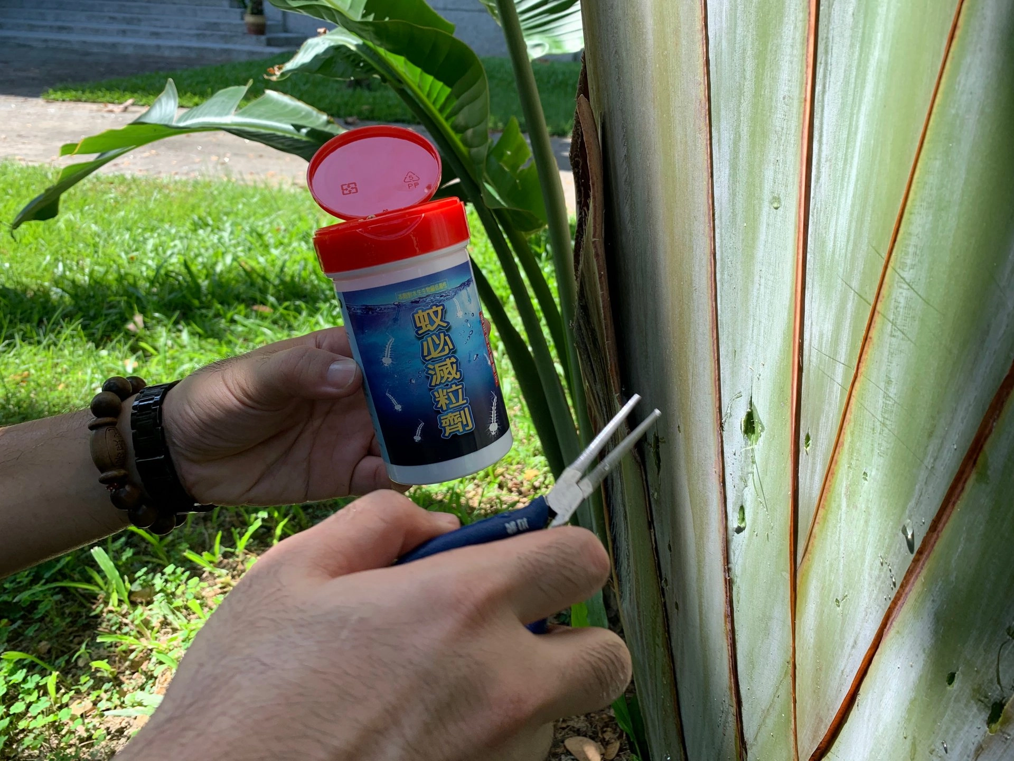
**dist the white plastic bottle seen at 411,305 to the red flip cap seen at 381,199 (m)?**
0.049

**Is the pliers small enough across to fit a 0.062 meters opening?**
Yep.

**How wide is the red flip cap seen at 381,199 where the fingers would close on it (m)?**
0.061

